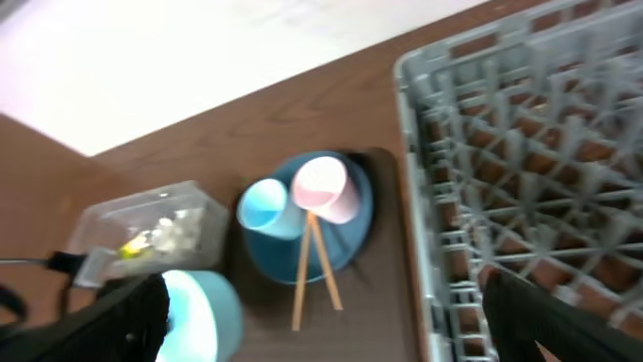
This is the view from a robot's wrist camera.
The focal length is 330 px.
Question: What's the distance to pixel (212, 329) from the camera position? Use a full sentence.
Answer: The distance from the camera to pixel (212, 329) is 32.9 cm.

Question: How far is pixel (446, 75) from where the picture was taken? Use a full sentence.
Answer: From the viewpoint of this photo, pixel (446, 75) is 45.5 cm away.

Question: I'd like the distance from the camera to pixel (357, 58). Use a full sentence.
Answer: In camera coordinates, pixel (357, 58) has a depth of 64.1 cm.

